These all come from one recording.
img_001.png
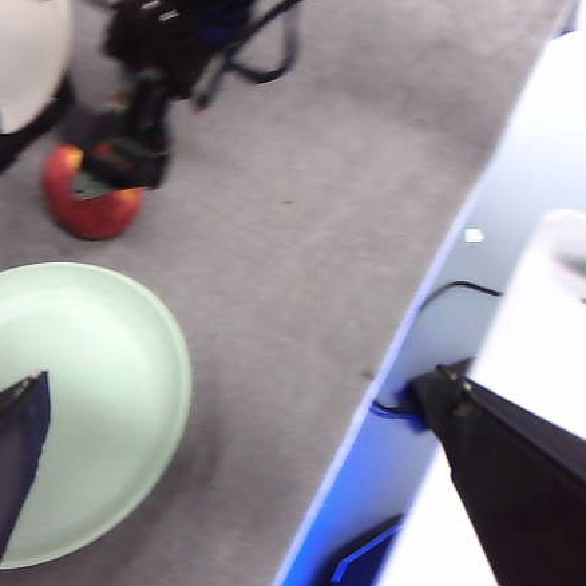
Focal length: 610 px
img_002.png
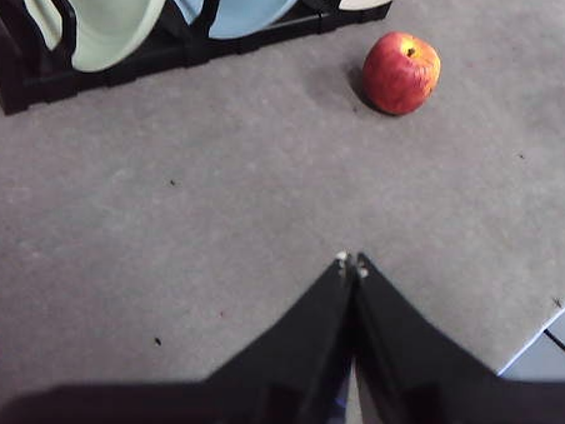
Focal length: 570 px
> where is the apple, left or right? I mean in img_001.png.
Left
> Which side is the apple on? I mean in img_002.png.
Right
